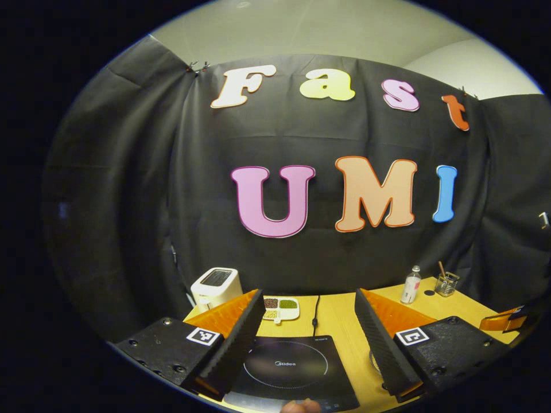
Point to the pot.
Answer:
[373, 362]

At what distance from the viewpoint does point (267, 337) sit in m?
0.39

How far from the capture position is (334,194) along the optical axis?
61.2cm

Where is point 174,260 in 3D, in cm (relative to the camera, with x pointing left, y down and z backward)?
(47.5, 26.7, -71.8)

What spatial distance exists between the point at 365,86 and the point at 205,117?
0.69 m

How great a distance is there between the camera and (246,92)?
2.064 feet

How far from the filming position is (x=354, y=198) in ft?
1.94

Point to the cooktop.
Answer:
(293, 367)

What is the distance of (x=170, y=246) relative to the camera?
2.317 ft

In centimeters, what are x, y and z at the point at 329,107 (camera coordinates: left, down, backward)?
(-18.2, -42.8, -57.7)

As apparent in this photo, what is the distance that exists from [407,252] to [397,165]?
422mm

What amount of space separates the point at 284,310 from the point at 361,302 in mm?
571

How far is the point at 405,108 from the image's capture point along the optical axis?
0.52 meters

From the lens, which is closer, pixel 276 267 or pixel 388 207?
pixel 388 207

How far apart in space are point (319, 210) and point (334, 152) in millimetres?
238

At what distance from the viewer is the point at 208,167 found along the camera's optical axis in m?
0.68

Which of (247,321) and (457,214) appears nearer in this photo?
(247,321)

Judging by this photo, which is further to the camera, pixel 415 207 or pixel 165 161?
pixel 165 161

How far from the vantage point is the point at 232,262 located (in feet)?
2.33
